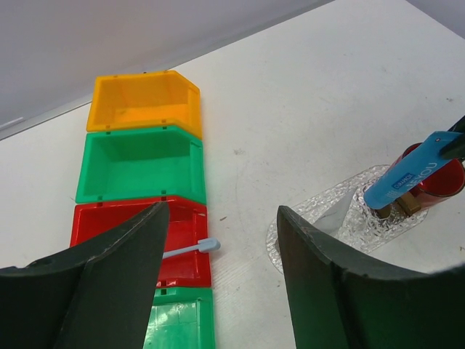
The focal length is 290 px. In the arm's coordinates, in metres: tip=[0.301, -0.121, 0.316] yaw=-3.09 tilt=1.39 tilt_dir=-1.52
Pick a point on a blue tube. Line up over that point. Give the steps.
Blue tube: at (423, 161)
Going straight down, the gripper lands at: (228, 290)
Offset right in the picture ~ 0.185 m
Offset up in the picture ~ 0.086 m
Picture right, in the arm's axes = (cos(yaw), sin(yaw)) = (cos(-3.09), sin(-3.09)) = (-0.999, -0.052)
Picture up, in the arm's axes = (-sin(yaw), cos(yaw)) = (0.052, -0.999)
Move = offset right * picture right + offset up * picture up = 0.185 * (-0.999, -0.052) + 0.086 * (0.052, -0.999) = (-0.180, -0.096) m
Target = tip + move = (0.301, -0.121) + (-0.180, -0.096) = (0.121, -0.217) m
Length of the move = sqrt((-0.180)**2 + (-0.096)**2) = 0.204 m
Lined up to begin with (within 0.02 m)? 0.204 >= 0.02, so no
